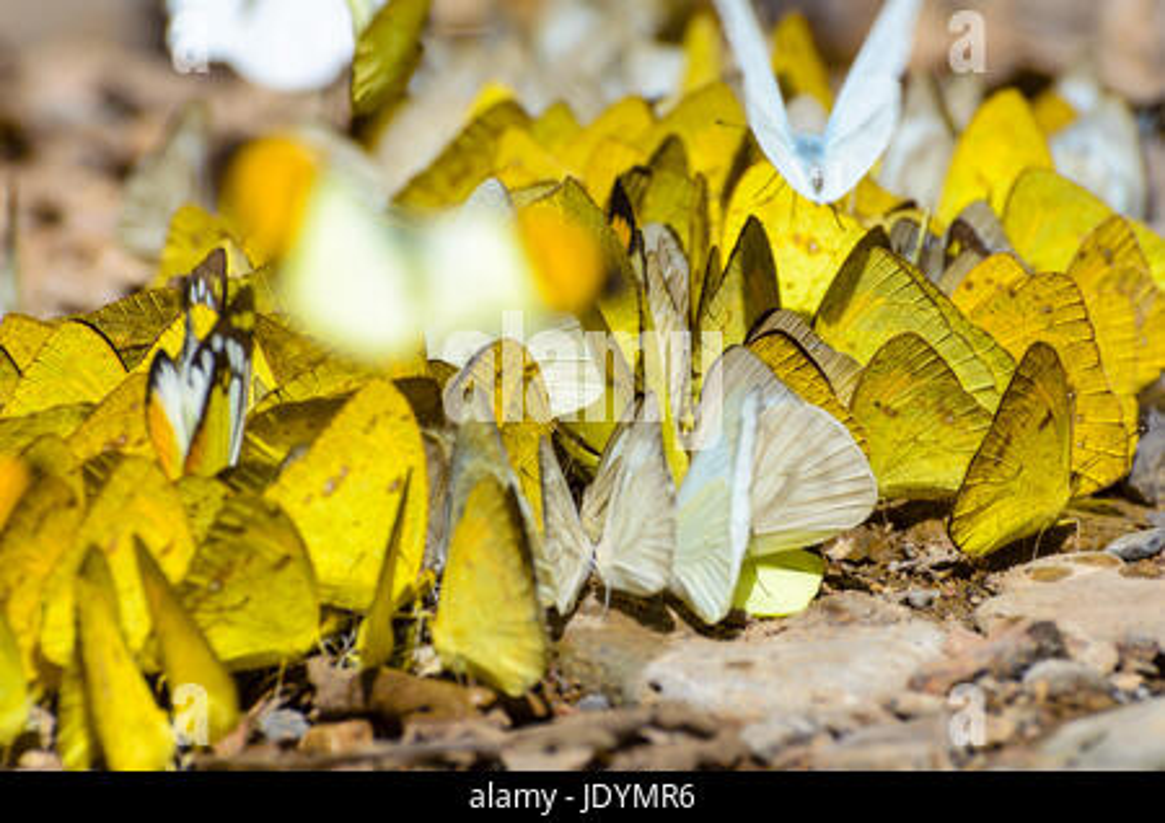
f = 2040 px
Along whichever side is longest, how long is the yellow butterfly at (115,681)?
=> 2.9 cm
Give the 3D distance separating the yellow butterfly at (115,681) and the small pebble at (1062,679).
=> 13.0 cm
How long would the small pebble at (1062,679) be if I held it up to a ruler?
=> 1.2 cm
